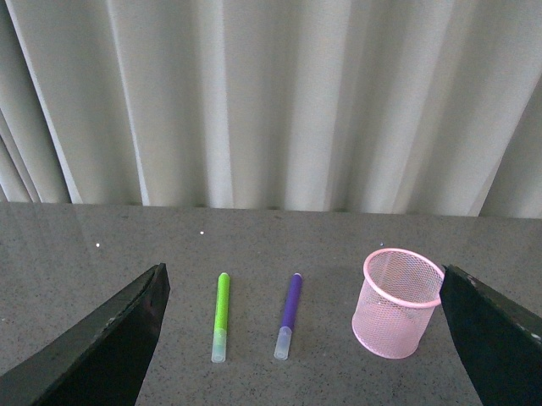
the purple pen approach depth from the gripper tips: 0.23 meters
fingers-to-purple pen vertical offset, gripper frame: down 0.26 meters
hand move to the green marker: left 0.07 meters; down 0.26 meters; forward 0.22 meters
